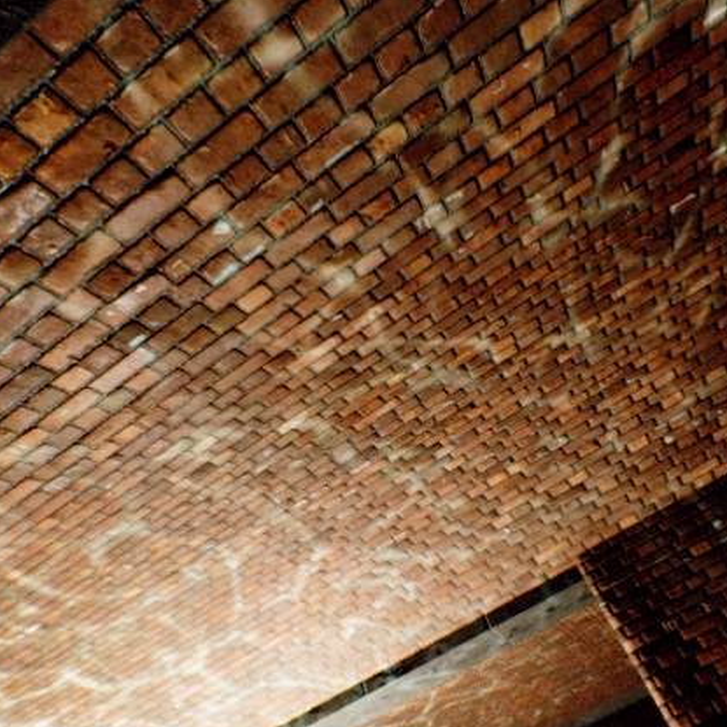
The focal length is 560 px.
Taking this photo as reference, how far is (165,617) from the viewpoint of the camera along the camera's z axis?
387 cm

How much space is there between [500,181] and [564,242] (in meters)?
0.55

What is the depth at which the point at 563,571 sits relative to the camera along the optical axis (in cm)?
428

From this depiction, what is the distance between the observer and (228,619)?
159 inches

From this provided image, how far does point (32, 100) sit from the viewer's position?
1.68 m

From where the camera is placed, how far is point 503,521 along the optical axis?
12.9ft

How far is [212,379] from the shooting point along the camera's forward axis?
8.77 ft

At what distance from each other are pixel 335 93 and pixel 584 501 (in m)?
3.25

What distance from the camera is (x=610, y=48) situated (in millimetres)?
2161

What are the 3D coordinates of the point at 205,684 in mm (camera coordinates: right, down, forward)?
(-1287, 2642, 4399)

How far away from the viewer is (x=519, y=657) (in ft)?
20.6

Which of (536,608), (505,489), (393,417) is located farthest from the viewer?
(536,608)

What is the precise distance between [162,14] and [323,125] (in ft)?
1.80

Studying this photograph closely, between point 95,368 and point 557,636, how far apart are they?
6.00 metres

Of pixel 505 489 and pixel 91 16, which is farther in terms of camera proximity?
pixel 505 489

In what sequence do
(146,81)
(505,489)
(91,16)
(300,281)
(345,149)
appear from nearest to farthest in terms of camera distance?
1. (91,16)
2. (146,81)
3. (345,149)
4. (300,281)
5. (505,489)

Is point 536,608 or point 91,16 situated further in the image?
point 536,608

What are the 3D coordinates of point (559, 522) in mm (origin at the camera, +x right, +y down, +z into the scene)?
(1493, 1216, 4027)

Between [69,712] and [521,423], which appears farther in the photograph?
[69,712]

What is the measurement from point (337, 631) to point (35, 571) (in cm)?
219

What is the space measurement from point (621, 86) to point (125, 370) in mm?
2312

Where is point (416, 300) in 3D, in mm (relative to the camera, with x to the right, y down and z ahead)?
(261, -284, 2725)

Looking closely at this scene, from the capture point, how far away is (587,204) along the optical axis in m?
2.64
